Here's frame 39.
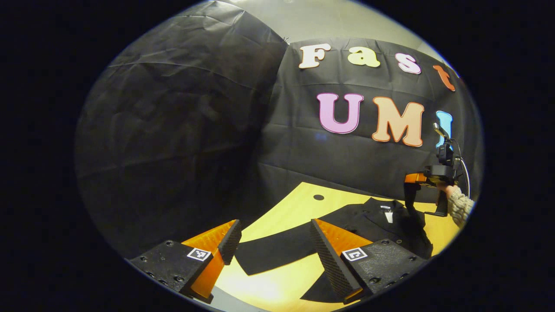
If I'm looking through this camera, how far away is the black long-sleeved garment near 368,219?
36 cm
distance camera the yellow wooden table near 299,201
53 cm
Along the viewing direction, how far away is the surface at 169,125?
34 cm
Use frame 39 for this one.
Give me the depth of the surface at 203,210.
54 cm
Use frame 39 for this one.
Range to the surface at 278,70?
93 cm
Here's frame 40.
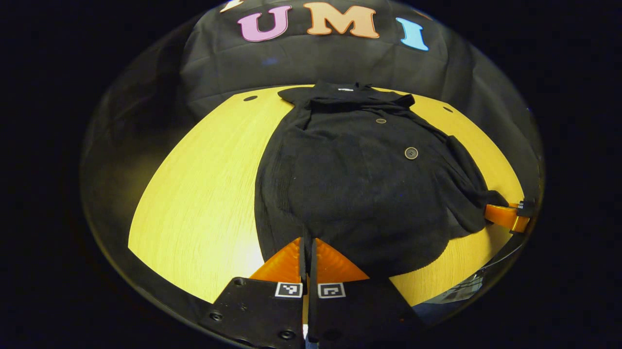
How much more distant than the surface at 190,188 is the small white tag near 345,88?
23 cm
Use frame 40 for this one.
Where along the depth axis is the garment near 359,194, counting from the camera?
16 cm
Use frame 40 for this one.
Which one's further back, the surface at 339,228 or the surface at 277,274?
the surface at 339,228
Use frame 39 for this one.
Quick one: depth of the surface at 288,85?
96 cm
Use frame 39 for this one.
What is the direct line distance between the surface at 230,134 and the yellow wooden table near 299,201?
48 cm
